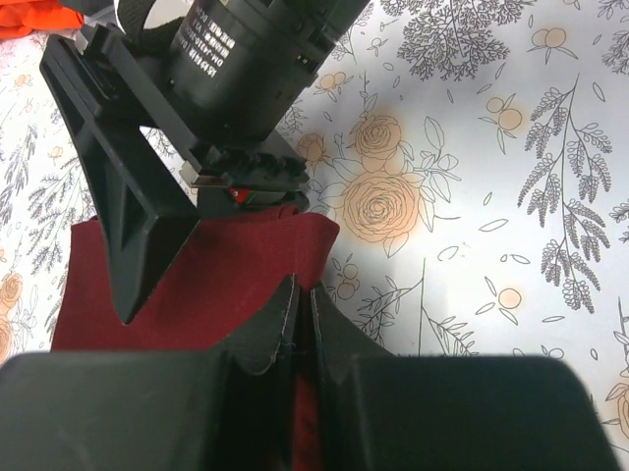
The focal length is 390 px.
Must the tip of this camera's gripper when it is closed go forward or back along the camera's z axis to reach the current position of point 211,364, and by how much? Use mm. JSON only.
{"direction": "back", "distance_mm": 111}

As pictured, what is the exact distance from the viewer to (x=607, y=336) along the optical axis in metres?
0.156

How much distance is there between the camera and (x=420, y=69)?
0.216 meters

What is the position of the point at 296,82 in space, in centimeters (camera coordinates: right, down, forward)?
(-0.4, -6.4, 15.7)

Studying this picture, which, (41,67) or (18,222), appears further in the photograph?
(18,222)

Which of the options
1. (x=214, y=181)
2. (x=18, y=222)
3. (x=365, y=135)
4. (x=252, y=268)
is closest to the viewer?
(x=214, y=181)

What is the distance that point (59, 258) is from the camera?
292 mm

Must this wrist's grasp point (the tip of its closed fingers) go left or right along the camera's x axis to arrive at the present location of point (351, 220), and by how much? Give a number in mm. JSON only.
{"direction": "right", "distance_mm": 26}

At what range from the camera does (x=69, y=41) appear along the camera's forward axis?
0.523ft

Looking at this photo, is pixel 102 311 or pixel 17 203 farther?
pixel 17 203

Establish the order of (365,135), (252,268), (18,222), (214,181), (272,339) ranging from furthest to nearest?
(18,222)
(365,135)
(252,268)
(214,181)
(272,339)

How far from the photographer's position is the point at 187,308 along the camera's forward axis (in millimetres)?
198

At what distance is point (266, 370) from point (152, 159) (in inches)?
4.61

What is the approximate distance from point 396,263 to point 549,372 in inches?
6.49

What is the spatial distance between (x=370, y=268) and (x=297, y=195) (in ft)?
0.176

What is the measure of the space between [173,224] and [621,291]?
18.3 cm

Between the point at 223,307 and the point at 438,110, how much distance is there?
0.152 meters

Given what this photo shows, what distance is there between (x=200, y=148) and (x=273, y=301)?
6.4 cm

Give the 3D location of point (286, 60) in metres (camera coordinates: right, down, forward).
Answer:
(-0.008, -0.068, 0.146)

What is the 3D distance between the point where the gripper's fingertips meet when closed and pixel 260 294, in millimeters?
29

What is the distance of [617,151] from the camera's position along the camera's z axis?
0.170 metres

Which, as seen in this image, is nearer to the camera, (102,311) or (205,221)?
(205,221)

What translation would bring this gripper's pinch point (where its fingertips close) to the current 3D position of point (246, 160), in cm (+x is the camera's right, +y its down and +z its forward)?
(-2.3, -5.0, 0.6)

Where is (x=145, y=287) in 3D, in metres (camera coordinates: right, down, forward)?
(-0.069, 0.021, 0.165)

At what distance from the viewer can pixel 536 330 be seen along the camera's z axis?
0.166 metres

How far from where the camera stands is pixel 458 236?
18.7 cm

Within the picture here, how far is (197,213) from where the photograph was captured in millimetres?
148
